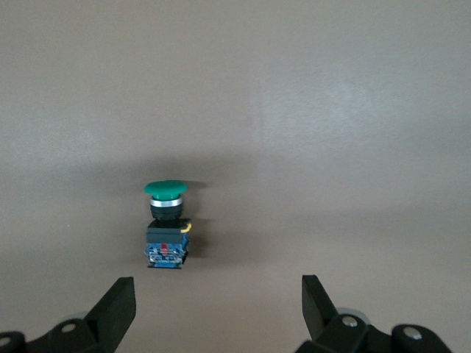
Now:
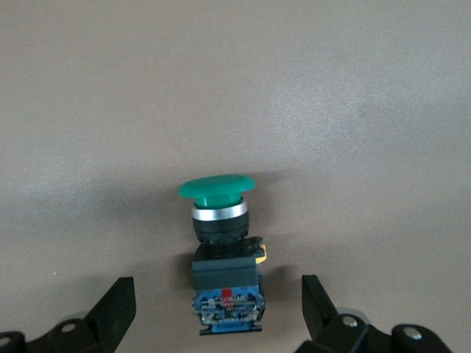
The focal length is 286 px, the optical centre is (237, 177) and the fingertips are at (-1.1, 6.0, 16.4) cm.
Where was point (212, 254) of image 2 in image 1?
[159, 225]
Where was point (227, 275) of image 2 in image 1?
[165, 237]
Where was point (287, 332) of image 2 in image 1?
[195, 271]
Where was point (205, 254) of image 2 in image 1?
[155, 224]
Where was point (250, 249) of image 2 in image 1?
[181, 224]
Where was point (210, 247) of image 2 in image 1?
[158, 221]
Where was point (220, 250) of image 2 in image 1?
[163, 223]
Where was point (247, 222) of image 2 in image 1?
[180, 209]
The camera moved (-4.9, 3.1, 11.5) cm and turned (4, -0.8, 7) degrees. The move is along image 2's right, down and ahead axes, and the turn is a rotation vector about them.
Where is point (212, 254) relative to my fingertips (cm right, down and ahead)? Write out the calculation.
Same point in image 1: (159, 225)
Lens distortion: small
Without the rotation = (159, 225) rotated by (-4, 0.8, -7) degrees = (170, 255)
Disparity in x = 170 - 212 = -42 px
Pixels from centre = 170 - 237 = -67 px
Depth = (focal length * move right - pixels from centre * move ahead) / disparity = (286 * (-4.9) - (-67) * 11.5) / (-42) = (-1401.4 - (-770.5)) / (-42) = -630.9 / (-42) = 15.0 cm
Right of the camera = (x - centre x) * depth / focal length = (212 - 237) * 15.0 / 286 = -1.3 cm
Down from the camera = (y - centre y) * depth / focal length = (254 - 177) * 15.0 / 286 = 4.0 cm
From the fingertips = (right, down, depth) - fingertips = (-1.3, 4.0, 15.0) - (-1.1, 6.0, 16.4) = (-0.2, -2.0, -1.4) cm
Between the fingers? no
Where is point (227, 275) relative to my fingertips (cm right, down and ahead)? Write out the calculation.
Same point in image 1: (165, 237)
Lens distortion: small
Without the rotation = (165, 237) rotated by (-4, 0.8, -7) degrees = (177, 266)
Disparity in x = 177 - 227 = -50 px
Pixels from centre = 177 - 237 = -60 px
Depth = (focal length * move right - pixels from centre * move ahead) / disparity = (286 * (-4.9) - (-60) * 11.5) / (-50) = (-1401.4 - (-690)) / (-50) = -711.4 / (-50) = 14.2 cm
Right of the camera = (x - centre x) * depth / focal length = (227 - 237) * 14.2 / 286 = -0.5 cm
Down from the camera = (y - centre y) * depth / focal length = (275 - 177) * 14.2 / 286 = 4.9 cm
From the fingertips = (right, down, depth) - fingertips = (-0.5, 4.9, 14.2) - (-1.1, 6.0, 16.4) = (0.6, -1.1, -2.2) cm
Between the fingers? maybe
